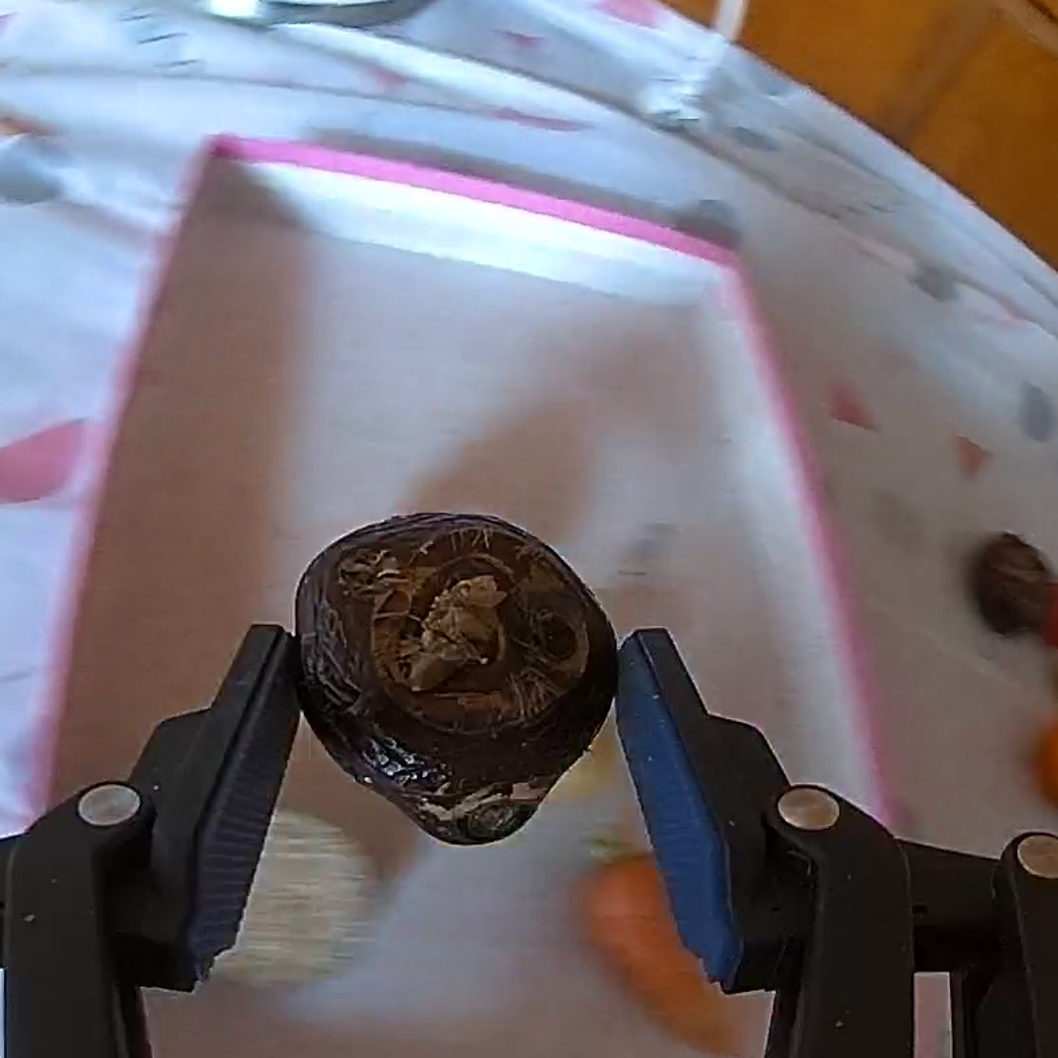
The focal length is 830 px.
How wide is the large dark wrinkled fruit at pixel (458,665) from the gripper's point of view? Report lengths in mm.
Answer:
46 mm
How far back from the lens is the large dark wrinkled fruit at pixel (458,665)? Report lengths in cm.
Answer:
10.7 cm
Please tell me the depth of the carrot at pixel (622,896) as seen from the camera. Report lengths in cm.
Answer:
15.2 cm
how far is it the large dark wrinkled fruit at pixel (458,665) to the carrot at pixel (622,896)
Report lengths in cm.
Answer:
8.7 cm
